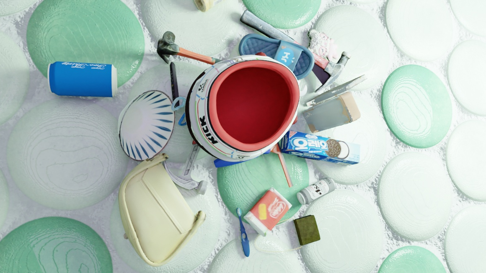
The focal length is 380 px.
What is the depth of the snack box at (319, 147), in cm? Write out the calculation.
Edges: (279, 141), (360, 158)
Real size ≈ 23.3 cm
Size in the image = √((360 − 279)² + (158 − 141)²) = 83 px
Depth = focal length × real size ÷ size in the image = 380 × 23.3 ÷ 83 = 106.7 cm
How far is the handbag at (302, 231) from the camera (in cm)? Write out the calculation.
Edges: (257, 249), (317, 224)
Real size ≈ 17.6 cm
Size in the image = √((317 − 257)² + (249 − 224)²) = 65 px
Depth = focal length × real size ÷ size in the image = 380 × 17.6 ÷ 65 = 102.9 cm
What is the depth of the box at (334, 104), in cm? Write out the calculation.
Edges: (306, 104), (365, 78)
Real size ≈ 17.4 cm
Size in the image = √((365 − 306)² + (104 − 78)²) = 64 px
Depth = focal length × real size ÷ size in the image = 380 × 17.4 ÷ 64 = 103.3 cm
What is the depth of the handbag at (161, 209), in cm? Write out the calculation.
Edges: (129, 172), (180, 250)
Real size ≈ 22.3 cm
Size in the image = √((180 − 129)² + (250 − 172)²) = 93 px
Depth = focal length × real size ÷ size in the image = 380 × 22.3 ÷ 93 = 91.1 cm
